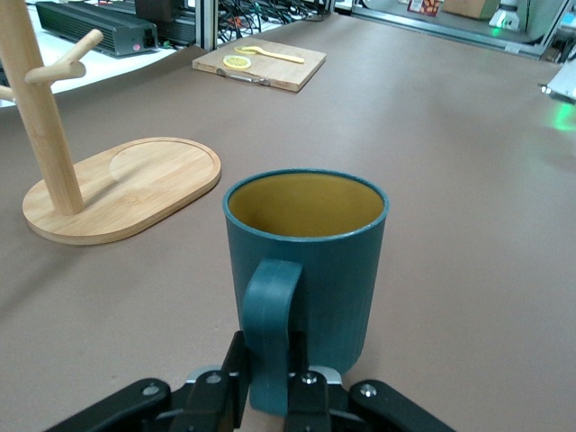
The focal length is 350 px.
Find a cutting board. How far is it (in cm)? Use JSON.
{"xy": [286, 76], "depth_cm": 73.9}
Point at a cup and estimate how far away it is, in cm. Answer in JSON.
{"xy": [304, 227], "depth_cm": 20.6}
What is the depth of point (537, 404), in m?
0.254
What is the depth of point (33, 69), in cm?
24.7
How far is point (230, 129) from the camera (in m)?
0.539
